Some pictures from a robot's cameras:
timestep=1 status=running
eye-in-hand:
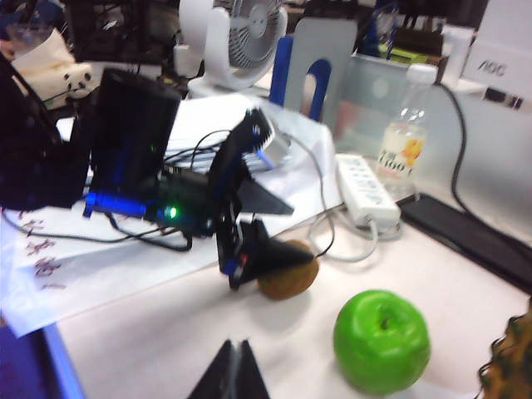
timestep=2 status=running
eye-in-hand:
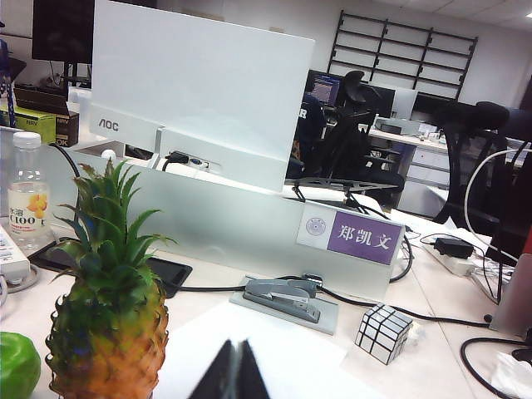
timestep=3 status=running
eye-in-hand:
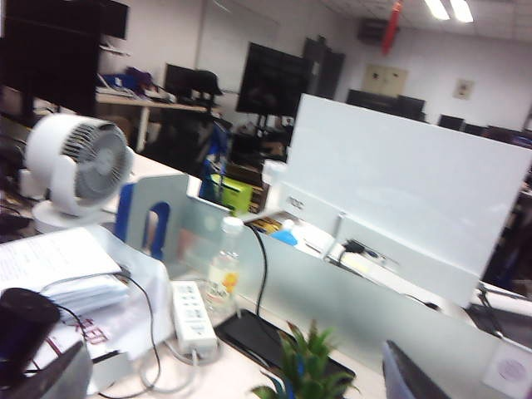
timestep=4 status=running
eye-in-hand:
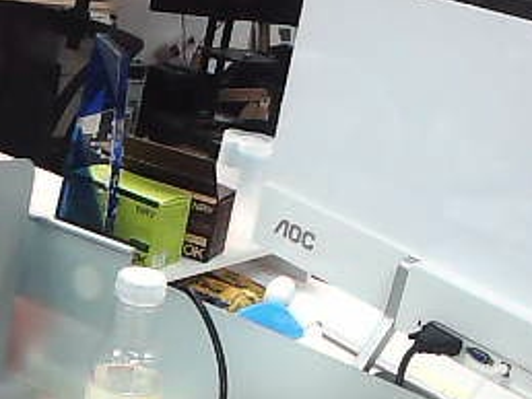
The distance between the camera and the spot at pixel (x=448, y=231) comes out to 89 centimeters.
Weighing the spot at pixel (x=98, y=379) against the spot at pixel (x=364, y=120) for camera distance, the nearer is the spot at pixel (x=98, y=379).
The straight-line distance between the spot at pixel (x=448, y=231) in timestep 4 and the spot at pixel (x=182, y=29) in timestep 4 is 501 centimeters.
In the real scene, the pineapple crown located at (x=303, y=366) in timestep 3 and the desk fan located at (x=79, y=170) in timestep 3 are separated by 75 centimeters, point to point.
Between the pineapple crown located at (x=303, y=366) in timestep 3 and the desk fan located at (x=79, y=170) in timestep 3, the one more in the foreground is the pineapple crown.
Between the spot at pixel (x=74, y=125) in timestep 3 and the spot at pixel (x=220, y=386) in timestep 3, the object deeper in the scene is the spot at pixel (x=74, y=125) in timestep 3.
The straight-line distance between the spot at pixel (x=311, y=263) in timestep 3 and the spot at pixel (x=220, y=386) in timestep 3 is 28 centimeters.
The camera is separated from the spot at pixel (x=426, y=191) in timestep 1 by 66 centimeters.
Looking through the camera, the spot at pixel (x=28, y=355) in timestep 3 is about 37 centimeters away.
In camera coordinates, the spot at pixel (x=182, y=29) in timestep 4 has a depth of 574 centimeters.
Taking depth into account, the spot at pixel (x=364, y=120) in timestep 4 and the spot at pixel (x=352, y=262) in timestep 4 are 15 centimeters apart.
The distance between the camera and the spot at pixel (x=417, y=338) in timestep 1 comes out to 30 centimeters.
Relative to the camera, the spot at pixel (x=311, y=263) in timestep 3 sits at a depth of 76 centimeters.
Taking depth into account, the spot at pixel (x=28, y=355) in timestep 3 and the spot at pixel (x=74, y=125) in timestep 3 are 63 centimeters apart.
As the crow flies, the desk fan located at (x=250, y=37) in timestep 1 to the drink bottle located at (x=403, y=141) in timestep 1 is 43 centimeters.
